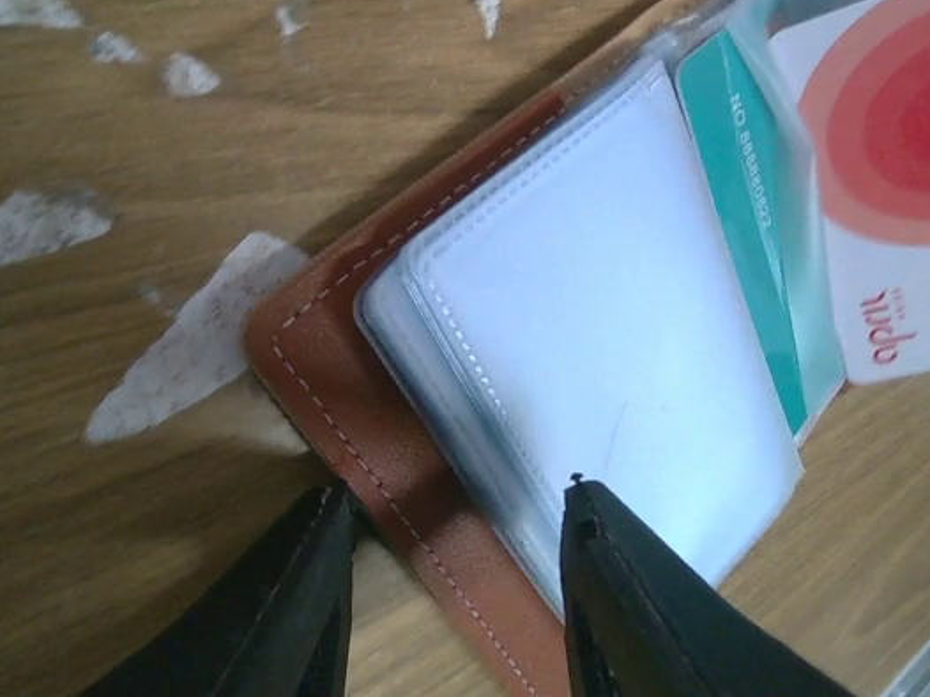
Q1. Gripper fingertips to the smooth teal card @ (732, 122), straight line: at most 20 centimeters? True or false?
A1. true

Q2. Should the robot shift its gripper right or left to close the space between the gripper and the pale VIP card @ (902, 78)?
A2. right

